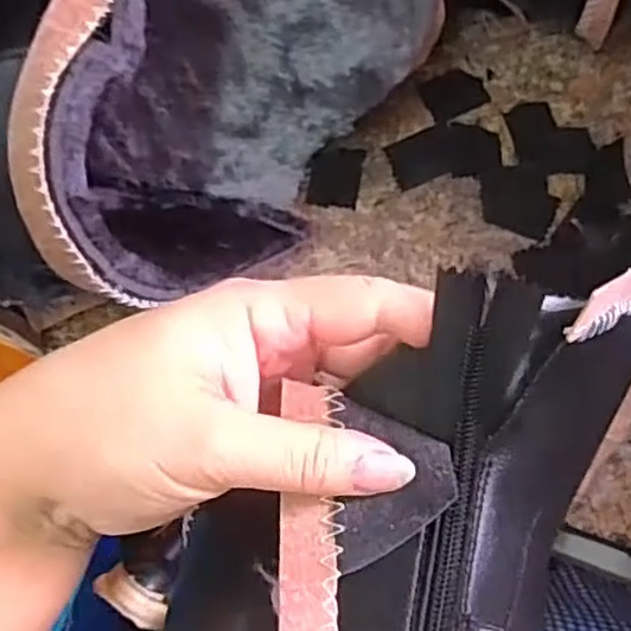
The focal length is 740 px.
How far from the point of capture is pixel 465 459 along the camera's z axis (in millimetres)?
207

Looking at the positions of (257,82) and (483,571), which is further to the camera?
(257,82)

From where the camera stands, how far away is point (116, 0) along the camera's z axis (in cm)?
28.6

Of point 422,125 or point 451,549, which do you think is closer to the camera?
point 451,549

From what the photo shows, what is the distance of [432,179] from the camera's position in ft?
1.39

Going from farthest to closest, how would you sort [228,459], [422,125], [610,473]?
[422,125], [610,473], [228,459]

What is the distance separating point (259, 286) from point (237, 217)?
18.0 cm

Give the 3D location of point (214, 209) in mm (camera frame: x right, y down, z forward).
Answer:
(-48, -51, 388)

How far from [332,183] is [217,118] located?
0.08m

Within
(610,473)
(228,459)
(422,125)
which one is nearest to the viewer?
(228,459)

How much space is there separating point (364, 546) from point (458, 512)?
0.092ft

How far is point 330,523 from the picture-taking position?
20.5 centimetres

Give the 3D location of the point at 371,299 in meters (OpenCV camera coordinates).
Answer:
(0.017, -0.004, 0.209)

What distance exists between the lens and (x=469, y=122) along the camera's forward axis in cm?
43.3

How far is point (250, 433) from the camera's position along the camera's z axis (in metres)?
0.19

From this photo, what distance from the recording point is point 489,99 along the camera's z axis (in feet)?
1.44

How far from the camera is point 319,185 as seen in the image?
43.3 cm

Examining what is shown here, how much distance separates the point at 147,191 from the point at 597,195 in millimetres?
238

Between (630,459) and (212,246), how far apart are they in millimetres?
235

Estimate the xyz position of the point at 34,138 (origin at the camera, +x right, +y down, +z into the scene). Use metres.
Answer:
(-0.092, -0.057, 0.272)

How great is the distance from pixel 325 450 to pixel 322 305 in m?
0.04

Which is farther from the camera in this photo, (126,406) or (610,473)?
(610,473)

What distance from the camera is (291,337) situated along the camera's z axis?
8.28 inches
